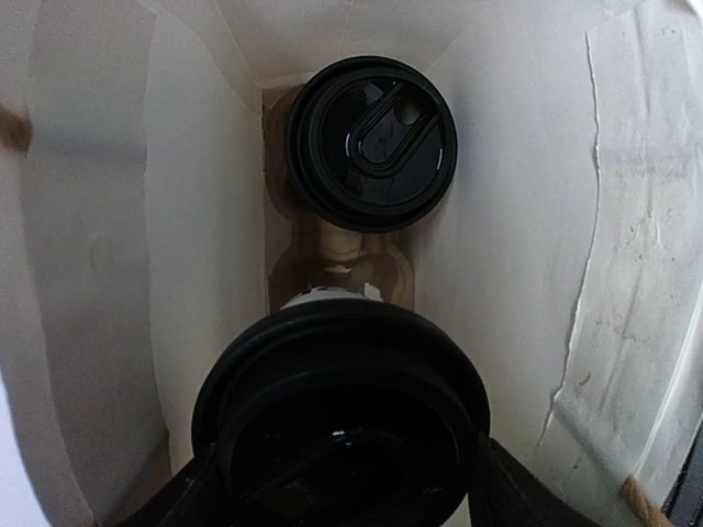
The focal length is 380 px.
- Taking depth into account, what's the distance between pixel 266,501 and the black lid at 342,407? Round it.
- 3 cm
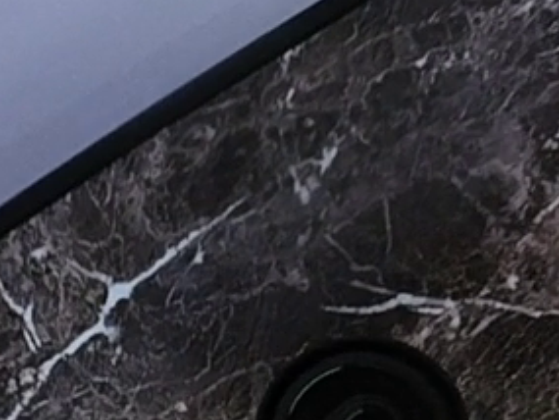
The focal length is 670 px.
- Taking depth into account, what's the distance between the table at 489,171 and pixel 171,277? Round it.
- 21 cm
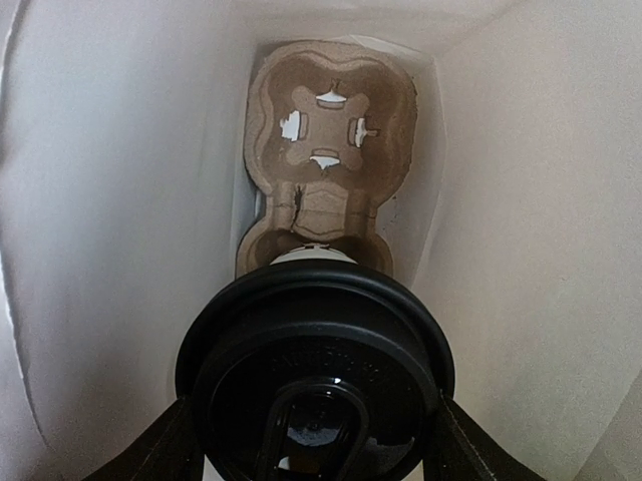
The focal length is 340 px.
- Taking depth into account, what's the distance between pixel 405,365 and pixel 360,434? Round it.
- 2 cm
